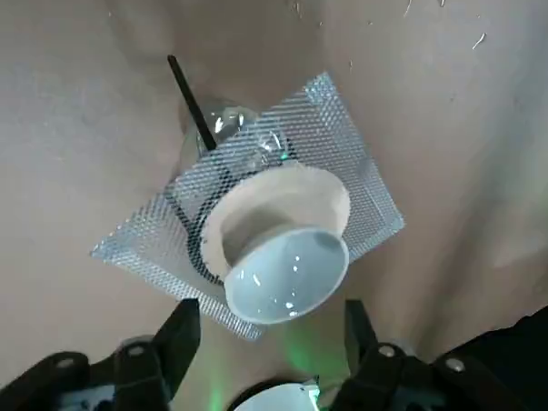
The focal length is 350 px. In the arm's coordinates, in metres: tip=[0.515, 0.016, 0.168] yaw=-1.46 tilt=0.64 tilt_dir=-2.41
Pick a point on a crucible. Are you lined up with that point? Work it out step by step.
Crucible: at (283, 270)
Going straight down, the gripper lands at: (259, 279)
Offset right in the picture ≈ 0.013 m
Offset up in the picture ≈ 0.001 m
Picture right, in the arm's axes = (cos(yaw), sin(yaw)) = (cos(-1.46), sin(-1.46)) = (0.111, -0.994)
Picture up, in the arm's axes = (-sin(yaw), cos(yaw)) = (0.994, 0.111)
Move = offset right × picture right + offset up × picture up = 0.013 × (0.111, -0.994) + 0.001 × (0.994, 0.111) = (0.002, -0.013) m
Target = tip + move = (0.515, 0.016) + (0.002, -0.013) = (0.517, 0.003) m
Length of the move = √(0.002² + (-0.013)²) = 0.013 m
Lined up (within 0.02 m)? 0.013 < 0.02, so yes
